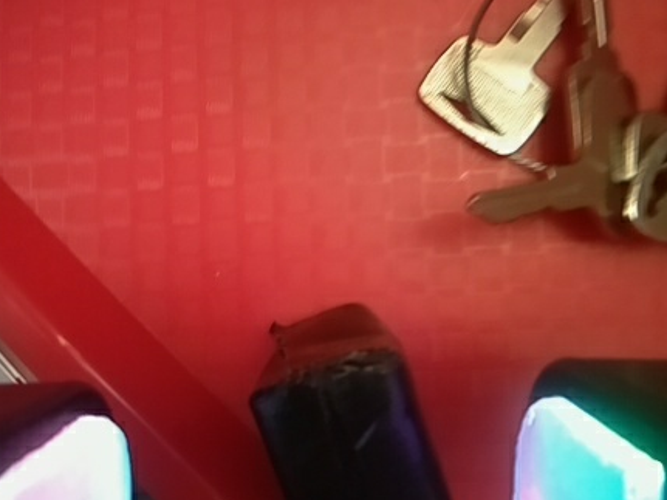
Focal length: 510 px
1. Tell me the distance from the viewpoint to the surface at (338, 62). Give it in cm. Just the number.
11.0
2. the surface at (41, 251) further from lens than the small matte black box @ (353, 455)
yes
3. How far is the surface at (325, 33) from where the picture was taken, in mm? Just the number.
110
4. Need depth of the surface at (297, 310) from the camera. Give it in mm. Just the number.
110
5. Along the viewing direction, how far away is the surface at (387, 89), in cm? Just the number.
11.0
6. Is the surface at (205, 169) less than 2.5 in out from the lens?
no
